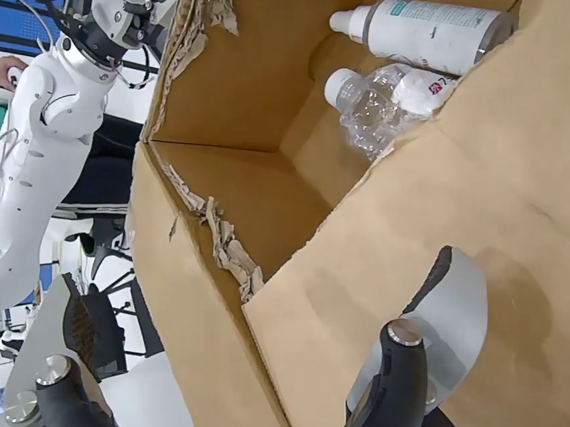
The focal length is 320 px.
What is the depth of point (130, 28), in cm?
36.0
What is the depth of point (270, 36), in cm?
25.8
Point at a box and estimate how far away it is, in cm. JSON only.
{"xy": [564, 164], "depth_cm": 8.2}
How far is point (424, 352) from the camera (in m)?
0.079
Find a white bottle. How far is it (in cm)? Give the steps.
Location: (424, 34)
Edges: (417, 66), (425, 1)
Size in the image = √((425 − 417)² + (66 − 1)²) = 65 px
Actual size ≈ 4.1 cm
Depth = focal length × actual size ÷ size in the image = 320 × 4.1 ÷ 65 = 20.2 cm
